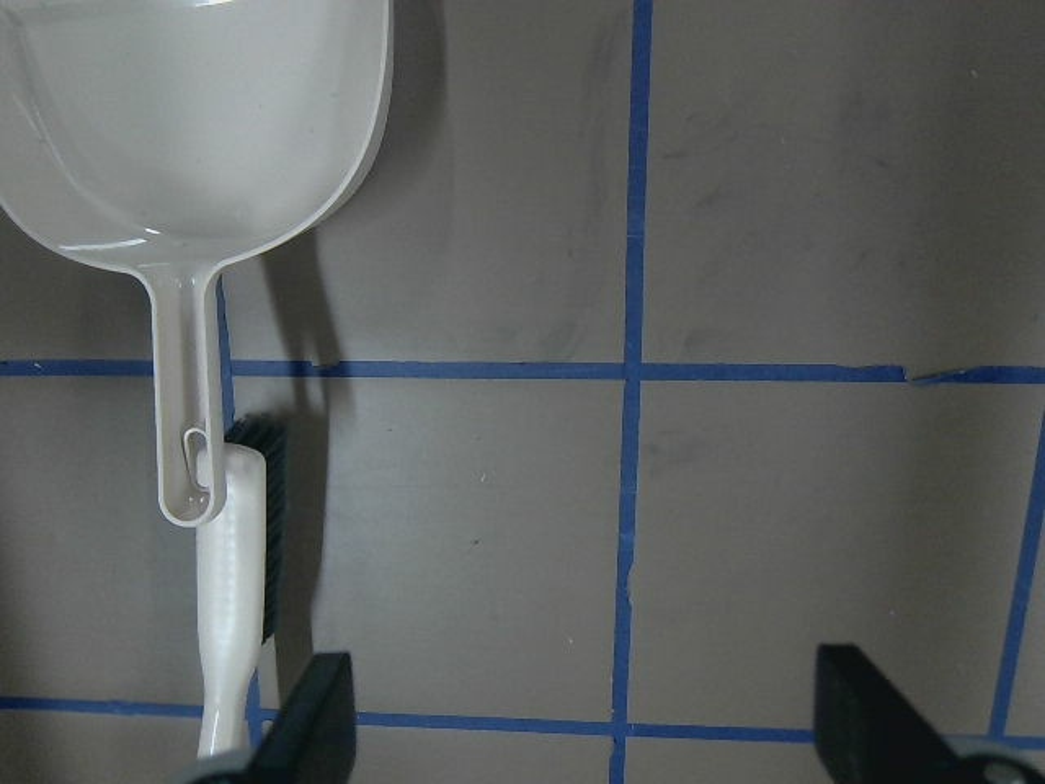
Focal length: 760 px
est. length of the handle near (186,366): 124 millimetres
